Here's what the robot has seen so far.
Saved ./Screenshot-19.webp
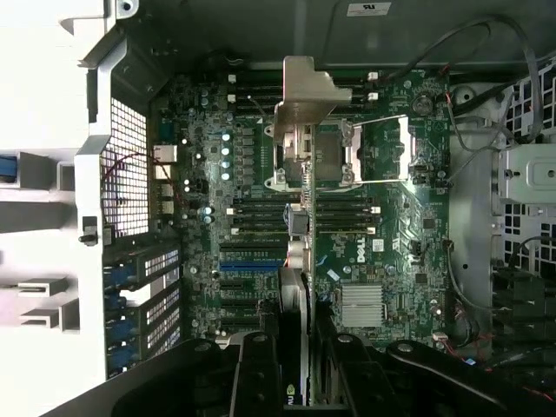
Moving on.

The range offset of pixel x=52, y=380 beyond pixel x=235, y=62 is 2.1 inches.
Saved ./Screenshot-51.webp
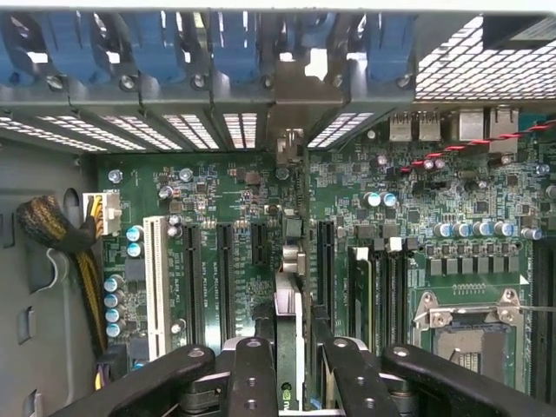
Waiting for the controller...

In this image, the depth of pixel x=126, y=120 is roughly 4.6 inches.
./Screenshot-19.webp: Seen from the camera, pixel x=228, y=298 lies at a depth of 14.4 inches.
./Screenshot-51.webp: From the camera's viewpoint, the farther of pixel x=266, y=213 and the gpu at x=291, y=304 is pixel x=266, y=213.
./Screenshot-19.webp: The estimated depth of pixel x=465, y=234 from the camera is 14.5 inches.
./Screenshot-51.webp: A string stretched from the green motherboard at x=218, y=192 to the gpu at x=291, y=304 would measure 3.7 inches.
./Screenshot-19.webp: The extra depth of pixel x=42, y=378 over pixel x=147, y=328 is 4.6 inches.
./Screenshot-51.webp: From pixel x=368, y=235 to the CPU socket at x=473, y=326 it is 3.6 inches.
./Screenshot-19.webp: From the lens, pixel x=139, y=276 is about 10.3 inches away.
